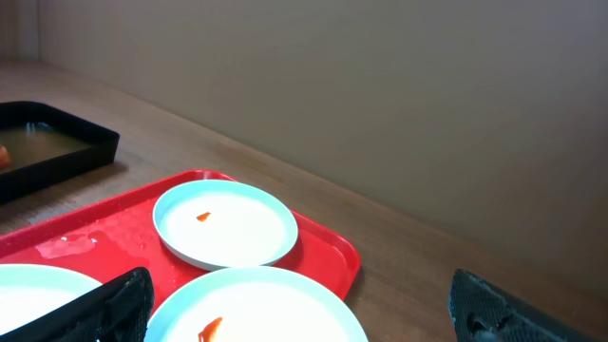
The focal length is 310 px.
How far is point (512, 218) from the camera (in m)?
0.562
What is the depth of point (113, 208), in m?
0.379
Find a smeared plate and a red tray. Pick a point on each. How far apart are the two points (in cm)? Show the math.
Smeared plate: pixel (275, 307), depth ≈ 31.6 cm
Red tray: pixel (98, 241), depth ≈ 33.1 cm
Difference in the image plane ≈ 20.4 cm
Depth difference = 33.1 - 31.6 = 1.5 cm
Distance = sqrt(difference in the image plane^2 + depth difference^2) = sqrt(20.4^2 + 1.5^2) = 20.5 cm
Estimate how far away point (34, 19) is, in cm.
80.8
